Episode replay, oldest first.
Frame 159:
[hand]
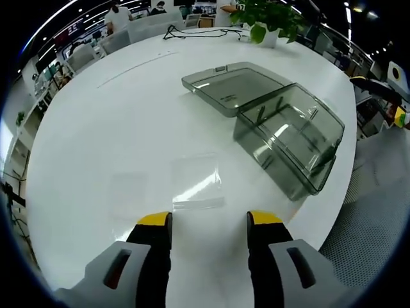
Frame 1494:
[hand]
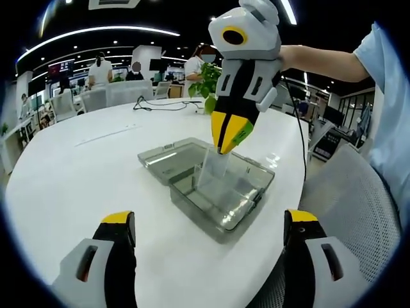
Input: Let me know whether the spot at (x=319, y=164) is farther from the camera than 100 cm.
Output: Yes.
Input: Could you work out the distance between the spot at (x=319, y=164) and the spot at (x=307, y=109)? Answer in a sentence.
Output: It comes to 318 cm.
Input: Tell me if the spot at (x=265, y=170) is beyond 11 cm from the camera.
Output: Yes.
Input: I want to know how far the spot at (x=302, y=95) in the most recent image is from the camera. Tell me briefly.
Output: 401 cm, roughly.
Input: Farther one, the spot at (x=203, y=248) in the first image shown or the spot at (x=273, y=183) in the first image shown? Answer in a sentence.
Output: The farther one is the spot at (x=273, y=183) in the first image shown.
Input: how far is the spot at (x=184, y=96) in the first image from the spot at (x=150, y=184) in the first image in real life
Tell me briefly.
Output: About 15 cm, straight-line.
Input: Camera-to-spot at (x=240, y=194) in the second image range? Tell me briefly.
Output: Maybe 17 cm.
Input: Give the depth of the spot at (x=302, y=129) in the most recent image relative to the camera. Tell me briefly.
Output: Close to 90 cm.
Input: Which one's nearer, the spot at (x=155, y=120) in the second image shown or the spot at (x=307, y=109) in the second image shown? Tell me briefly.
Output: The spot at (x=155, y=120) in the second image shown.
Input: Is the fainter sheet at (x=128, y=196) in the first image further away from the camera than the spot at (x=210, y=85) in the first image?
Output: No.
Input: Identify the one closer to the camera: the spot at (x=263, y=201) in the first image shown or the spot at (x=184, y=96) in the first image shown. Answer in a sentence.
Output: It's the spot at (x=263, y=201) in the first image shown.
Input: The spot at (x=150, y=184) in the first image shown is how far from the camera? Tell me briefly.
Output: 14 cm or so.
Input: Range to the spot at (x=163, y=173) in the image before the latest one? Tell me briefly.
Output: About 14 cm from the camera.
